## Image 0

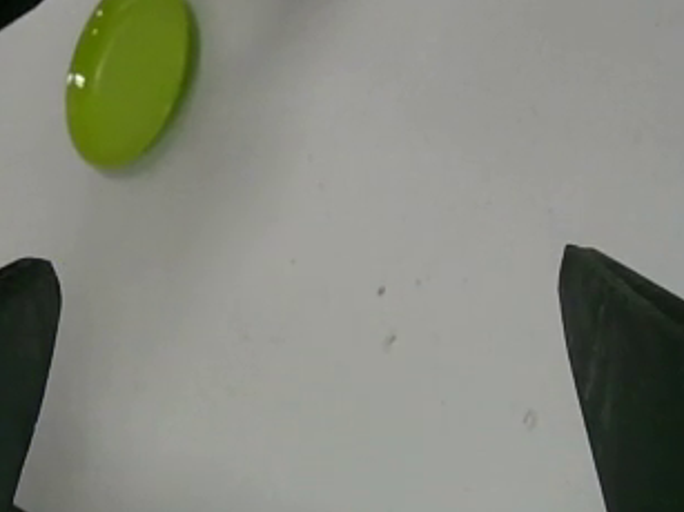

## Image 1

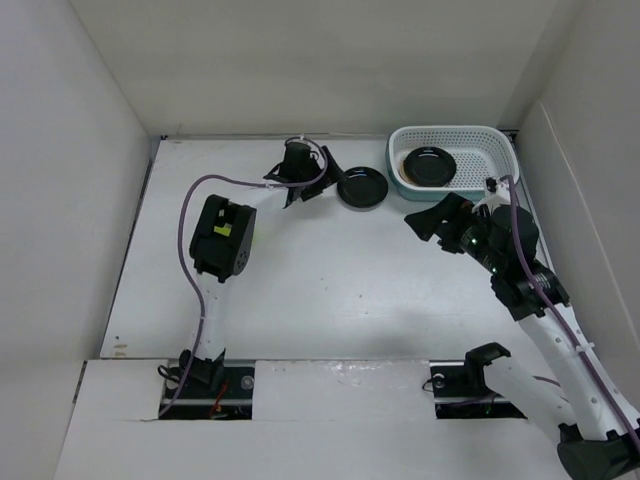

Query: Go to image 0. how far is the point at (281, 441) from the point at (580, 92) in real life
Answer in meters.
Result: 0.254 metres.
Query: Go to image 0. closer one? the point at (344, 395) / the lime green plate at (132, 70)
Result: The point at (344, 395).
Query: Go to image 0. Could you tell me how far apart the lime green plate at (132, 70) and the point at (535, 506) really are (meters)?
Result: 0.428 metres.
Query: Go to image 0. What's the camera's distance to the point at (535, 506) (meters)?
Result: 0.403 metres.
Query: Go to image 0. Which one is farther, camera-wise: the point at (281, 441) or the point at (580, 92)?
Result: The point at (281, 441).
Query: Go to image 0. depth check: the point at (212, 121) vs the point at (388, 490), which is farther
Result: The point at (212, 121).
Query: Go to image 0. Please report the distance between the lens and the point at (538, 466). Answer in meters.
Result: 0.405 metres.
